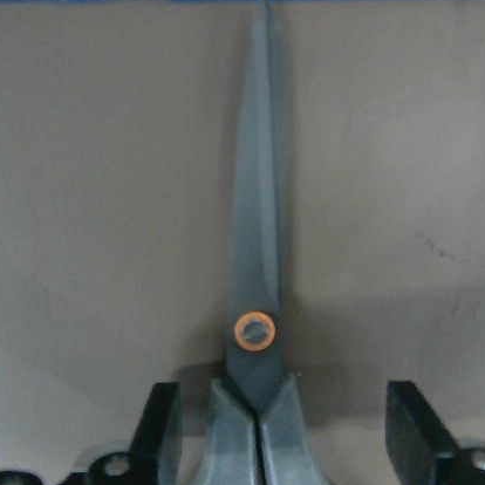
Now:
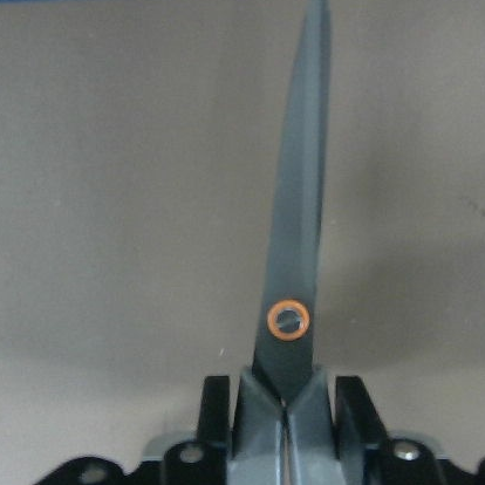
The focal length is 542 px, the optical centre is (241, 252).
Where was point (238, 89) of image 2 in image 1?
[166, 111]
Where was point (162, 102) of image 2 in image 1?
[78, 124]
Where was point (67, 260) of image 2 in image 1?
out of view
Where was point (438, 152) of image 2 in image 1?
[391, 185]
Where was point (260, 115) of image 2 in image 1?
[192, 141]
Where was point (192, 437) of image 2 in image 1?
on the gripper
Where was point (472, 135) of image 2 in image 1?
[428, 166]
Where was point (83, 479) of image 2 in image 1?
on the gripper
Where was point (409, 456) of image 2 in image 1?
on the gripper
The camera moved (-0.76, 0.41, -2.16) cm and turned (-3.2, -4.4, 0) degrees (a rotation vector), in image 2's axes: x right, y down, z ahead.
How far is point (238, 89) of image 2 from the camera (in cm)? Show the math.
Match in image 1: (166, 111)
Lens distortion: small
Corrected for the turn = (166, 111) rotated by (3.2, 4.4, 0) degrees = (207, 79)
Disparity in x = 207 - 238 = -31 px
Pixels from centre = 207 - 241 = -34 px
Depth = (focal length * move right - pixels from centre * move ahead) / disparity = (542 * (-0.76) - (-34) * (-2.16)) / (-31) = (-411.92 - 73.44) / (-31) = -485.36 / (-31) = 15.7 cm
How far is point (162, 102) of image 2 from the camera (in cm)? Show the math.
Match in image 1: (78, 124)
Lens distortion: small
Corrected for the turn = (78, 124) rotated by (3.2, 4.4, 0) degrees = (120, 94)
Disparity in x = 120 - 162 = -42 px
Pixels from centre = 120 - 241 = -121 px
Depth = (focal length * move right - pixels from centre * move ahead) / disparity = (542 * (-0.76) - (-121) * (-2.16)) / (-42) = (-411.92 - 261.36) / (-42) = -673.28 / (-42) = 16.0 cm
